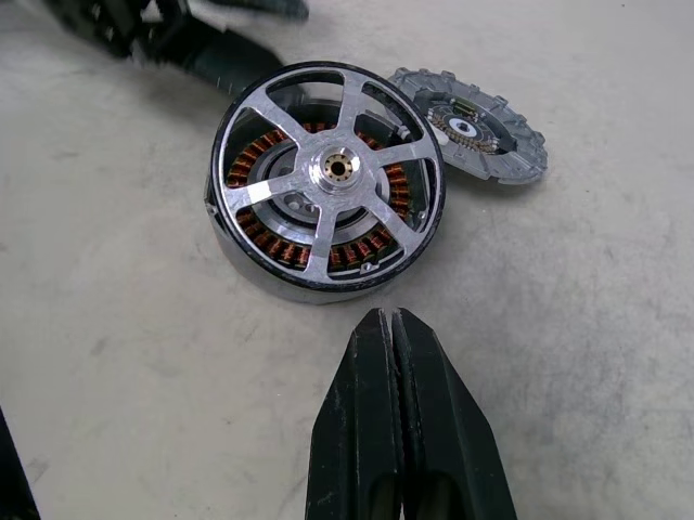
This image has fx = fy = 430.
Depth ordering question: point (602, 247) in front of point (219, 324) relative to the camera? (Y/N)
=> N
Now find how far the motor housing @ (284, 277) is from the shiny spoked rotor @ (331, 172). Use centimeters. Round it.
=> about 5 cm
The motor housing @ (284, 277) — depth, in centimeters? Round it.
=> about 15 cm
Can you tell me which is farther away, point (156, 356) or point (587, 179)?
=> point (587, 179)
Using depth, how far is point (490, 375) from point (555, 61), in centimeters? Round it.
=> about 22 cm
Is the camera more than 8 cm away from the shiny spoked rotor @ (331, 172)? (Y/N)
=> Y
